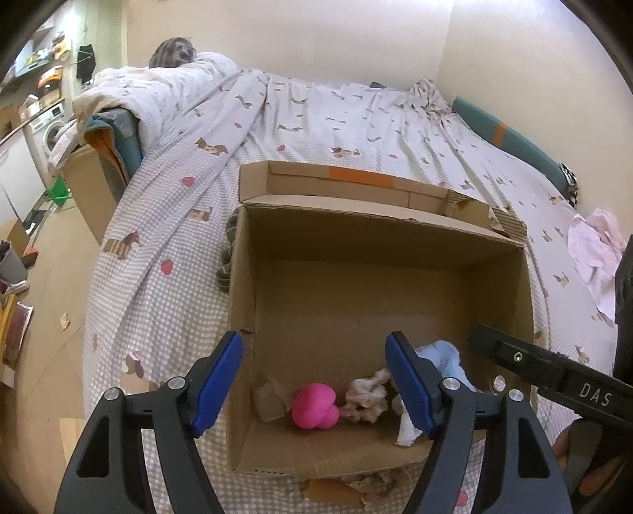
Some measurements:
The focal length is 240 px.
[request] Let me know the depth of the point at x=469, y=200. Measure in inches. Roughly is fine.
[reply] 12 inches
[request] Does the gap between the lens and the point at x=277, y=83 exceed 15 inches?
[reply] yes
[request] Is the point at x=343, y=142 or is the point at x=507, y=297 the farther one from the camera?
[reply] the point at x=343, y=142
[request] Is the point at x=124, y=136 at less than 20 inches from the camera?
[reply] yes
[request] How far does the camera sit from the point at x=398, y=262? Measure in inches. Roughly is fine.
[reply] 10 inches
